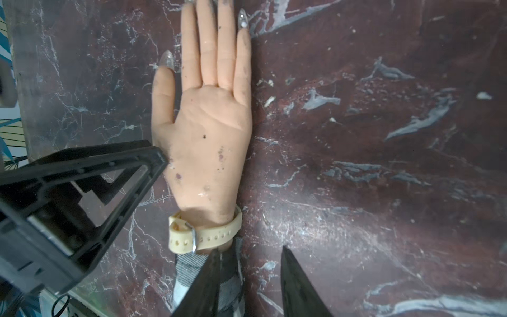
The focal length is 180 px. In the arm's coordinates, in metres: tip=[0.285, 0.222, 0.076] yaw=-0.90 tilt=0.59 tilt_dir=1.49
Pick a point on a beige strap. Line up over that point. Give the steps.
Beige strap: at (212, 237)
Where the gripper would land: (284, 213)
Gap right in the image ≈ -0.044 m
Gap up in the image ≈ -0.010 m
Image right, in the arm's axes = (cos(yaw), sin(yaw)) = (cos(-0.90), sin(-0.90)) = (0.622, -0.783)
Image up, in the arm's axes = (-sin(yaw), cos(yaw)) = (0.783, 0.622)
Move = gap right * image right + gap up * image up = -0.044 * (0.622, -0.783) + (-0.010) * (0.783, 0.622) = (-0.035, 0.028) m
New position = tip + move = (0.285, 0.222) + (-0.035, 0.028) = (0.250, 0.250) m
Length of the move = sqrt((-0.035)^2 + 0.028^2) = 0.045 m
Lined up already (within 0.02 m)? 0.045 >= 0.02, so no
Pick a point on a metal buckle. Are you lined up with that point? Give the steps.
Metal buckle: at (194, 232)
Where the gripper would land: (284, 213)
Gap right in the image ≈ -0.050 m
Gap up in the image ≈ -0.004 m
Image right, in the arm's axes = (cos(yaw), sin(yaw)) = (cos(-0.90), sin(-0.90)) = (0.622, -0.783)
Image up, in the arm's axes = (-sin(yaw), cos(yaw)) = (0.783, 0.622)
Move = gap right * image right + gap up * image up = -0.050 * (0.622, -0.783) + (-0.004) * (0.783, 0.622) = (-0.034, 0.037) m
New position = tip + move = (0.285, 0.222) + (-0.034, 0.037) = (0.251, 0.259) m
Length of the move = sqrt((-0.034)^2 + 0.037^2) = 0.050 m
Lined up (within 0.02 m)? 0.050 >= 0.02, so no
